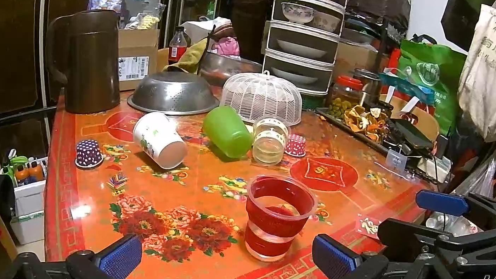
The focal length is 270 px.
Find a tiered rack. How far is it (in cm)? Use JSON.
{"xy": [308, 31], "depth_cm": 68.1}
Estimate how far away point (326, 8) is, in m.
0.643
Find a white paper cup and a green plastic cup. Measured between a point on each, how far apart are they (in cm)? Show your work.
White paper cup: pixel (159, 144), depth ≈ 38.8 cm
Green plastic cup: pixel (227, 135), depth ≈ 44.7 cm
Offset across the image ≈ 10.5 cm
Depth offset = 44.7 − 38.8 = 5.9 cm
Distance = √(offset across the image² + depth offset²) = √(10.5² + 5.9²) = 12.0 cm
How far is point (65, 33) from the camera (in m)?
0.487
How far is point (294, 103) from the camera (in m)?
0.633
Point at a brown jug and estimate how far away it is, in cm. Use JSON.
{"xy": [90, 61], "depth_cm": 53.4}
